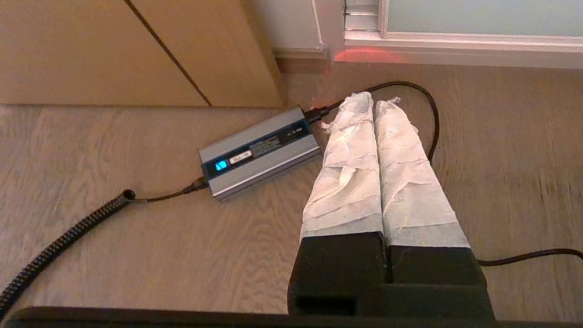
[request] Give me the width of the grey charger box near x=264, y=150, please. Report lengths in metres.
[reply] 0.110 meters.
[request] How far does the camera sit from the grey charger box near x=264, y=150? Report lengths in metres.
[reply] 0.747 meters.
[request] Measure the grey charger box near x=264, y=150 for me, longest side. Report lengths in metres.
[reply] 0.222 meters.
